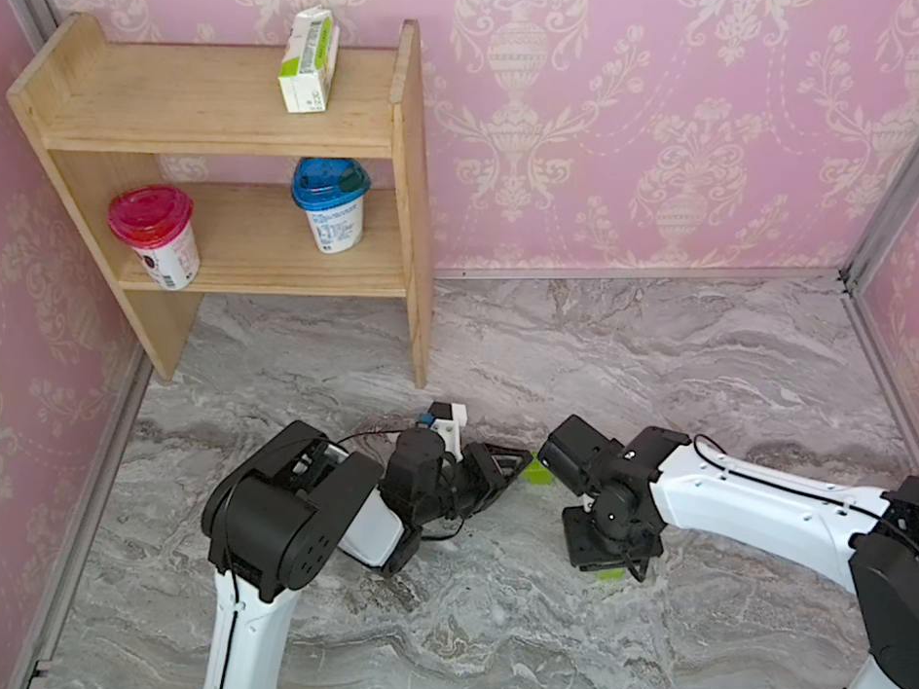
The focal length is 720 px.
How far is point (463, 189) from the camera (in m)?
1.122
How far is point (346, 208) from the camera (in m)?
0.897
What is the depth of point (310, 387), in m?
1.085
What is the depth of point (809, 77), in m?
0.982
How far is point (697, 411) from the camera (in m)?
1.062
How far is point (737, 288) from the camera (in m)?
1.218
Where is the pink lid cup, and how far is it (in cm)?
(156, 220), 84.2 cm
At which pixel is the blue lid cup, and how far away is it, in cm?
(330, 190), 88.9 cm
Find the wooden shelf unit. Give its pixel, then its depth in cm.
(184, 171), 110.6 cm
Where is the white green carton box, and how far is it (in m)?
(305, 70), 0.763 m
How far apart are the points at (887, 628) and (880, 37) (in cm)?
79.0
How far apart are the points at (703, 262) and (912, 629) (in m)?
0.879
